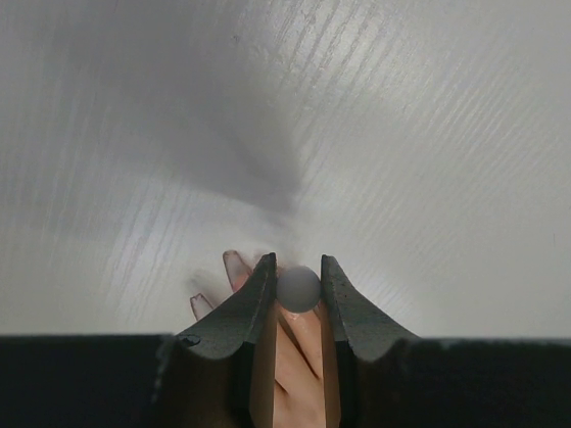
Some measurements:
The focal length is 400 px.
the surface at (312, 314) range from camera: 18.4 centimeters
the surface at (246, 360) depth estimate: 6.1 centimeters
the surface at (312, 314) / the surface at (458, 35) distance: 12.7 centimeters
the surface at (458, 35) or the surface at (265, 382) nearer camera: the surface at (265, 382)
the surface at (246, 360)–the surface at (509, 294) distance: 21.5 centimeters
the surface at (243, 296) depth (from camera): 10.1 centimeters
